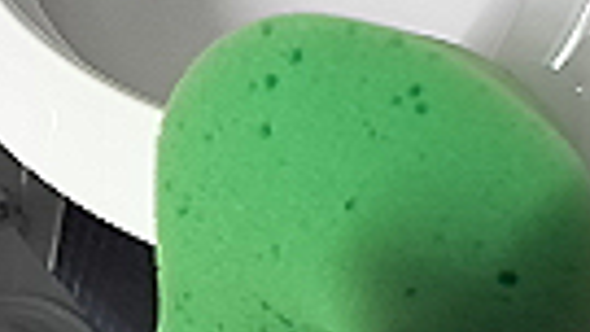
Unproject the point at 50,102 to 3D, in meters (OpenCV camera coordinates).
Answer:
(-0.142, -0.037, 0.230)

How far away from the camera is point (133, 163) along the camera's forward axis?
211mm

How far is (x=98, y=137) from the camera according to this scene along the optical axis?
0.720 feet

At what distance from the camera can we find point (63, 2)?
0.30 meters

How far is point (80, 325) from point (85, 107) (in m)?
0.72

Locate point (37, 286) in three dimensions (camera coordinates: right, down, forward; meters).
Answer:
(-0.539, 0.252, 0.810)

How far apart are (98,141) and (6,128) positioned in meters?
0.07

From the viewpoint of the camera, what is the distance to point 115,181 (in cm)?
21.8

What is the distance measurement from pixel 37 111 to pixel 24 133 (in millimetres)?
19

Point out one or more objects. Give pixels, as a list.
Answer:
- bright green soft sponge (382, 194)

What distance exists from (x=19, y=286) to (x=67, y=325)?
0.14 m

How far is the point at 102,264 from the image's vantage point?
1.03m

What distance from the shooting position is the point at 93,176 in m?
0.22

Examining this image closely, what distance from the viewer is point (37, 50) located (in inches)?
8.93

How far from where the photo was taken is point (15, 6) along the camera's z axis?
238mm
